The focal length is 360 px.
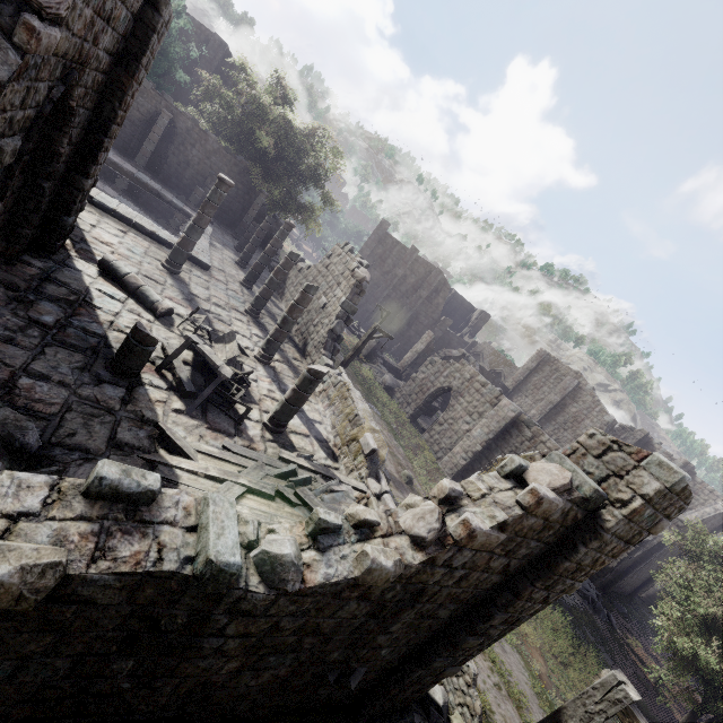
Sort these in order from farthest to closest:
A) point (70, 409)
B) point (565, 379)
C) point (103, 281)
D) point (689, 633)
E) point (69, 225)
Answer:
point (565, 379), point (689, 633), point (103, 281), point (69, 225), point (70, 409)

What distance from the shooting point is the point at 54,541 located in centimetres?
283

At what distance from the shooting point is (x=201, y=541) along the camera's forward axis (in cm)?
339

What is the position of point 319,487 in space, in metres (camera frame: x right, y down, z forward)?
(-0.96, 2.85, 8.19)

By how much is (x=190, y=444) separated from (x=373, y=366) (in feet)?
78.0

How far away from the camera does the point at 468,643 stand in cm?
624

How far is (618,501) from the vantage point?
18.1 feet

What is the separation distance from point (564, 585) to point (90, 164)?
13359 mm

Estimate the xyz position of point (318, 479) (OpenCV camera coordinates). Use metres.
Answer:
(-1.03, 2.79, 8.55)

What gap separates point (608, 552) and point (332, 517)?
15.7 ft

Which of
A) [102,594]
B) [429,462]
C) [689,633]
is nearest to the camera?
[102,594]

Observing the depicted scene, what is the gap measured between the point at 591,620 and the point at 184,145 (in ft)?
127

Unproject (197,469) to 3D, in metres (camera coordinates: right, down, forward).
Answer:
(-3.06, 2.01, 6.73)

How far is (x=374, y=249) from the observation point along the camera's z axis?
154ft

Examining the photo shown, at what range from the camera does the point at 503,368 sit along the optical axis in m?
44.8

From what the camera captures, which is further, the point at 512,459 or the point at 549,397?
the point at 549,397

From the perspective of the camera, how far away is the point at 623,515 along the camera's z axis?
17.7 ft

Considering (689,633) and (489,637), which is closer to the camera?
(489,637)

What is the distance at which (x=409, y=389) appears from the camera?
89.9 ft

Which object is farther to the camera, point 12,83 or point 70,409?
point 70,409

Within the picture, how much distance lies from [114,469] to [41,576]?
2.77ft

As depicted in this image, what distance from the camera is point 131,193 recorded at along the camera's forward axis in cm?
1911

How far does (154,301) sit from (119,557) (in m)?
9.13
